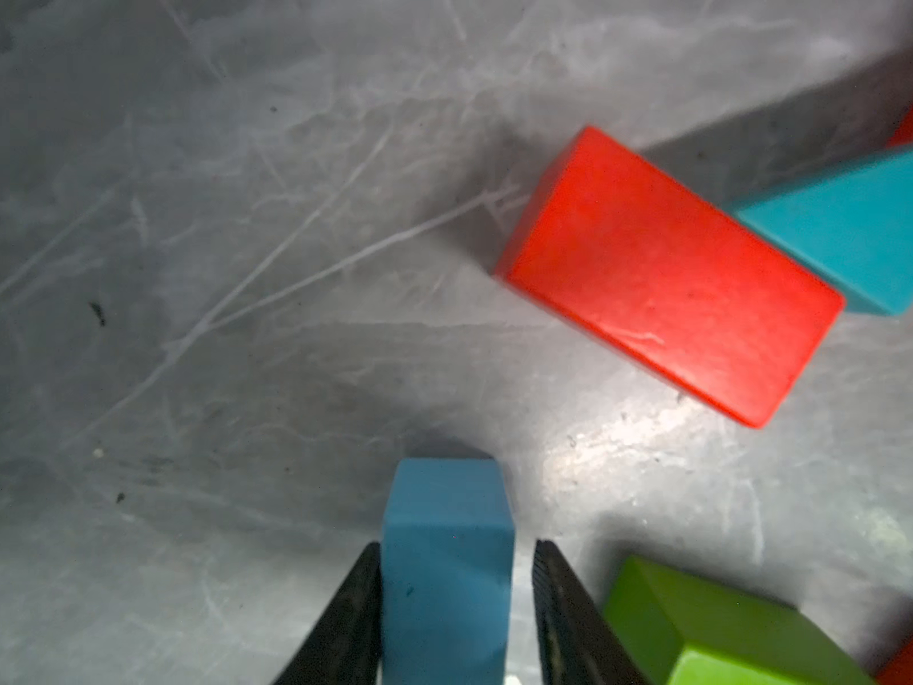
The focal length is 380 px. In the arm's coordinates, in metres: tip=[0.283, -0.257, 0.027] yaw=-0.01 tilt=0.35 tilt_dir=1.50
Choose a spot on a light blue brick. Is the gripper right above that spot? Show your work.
Light blue brick: pixel (445, 563)
Where the gripper would land: (473, 559)
Offset right in the image ≈ -0.006 m
Offset up in the image ≈ 0.012 m
Image right, in the arm's axes = (cos(yaw), sin(yaw)) = (cos(-0.01), sin(-0.01)) = (1.000, -0.010)
Image up, in the arm's axes = (-sin(yaw), cos(yaw)) = (0.010, 1.000)
Move = offset right × image right + offset up × image up = -0.006 × (1.000, -0.010) + 0.012 × (0.010, 1.000) = (-0.006, 0.012) m
Target = tip + move = (0.283, -0.257) + (-0.006, 0.012) = (0.277, -0.245) m
Distance to move = √((-0.006)² + 0.012²) = 0.013 m
Lined up (within 0.02 m)? 0.013 < 0.02, so yes
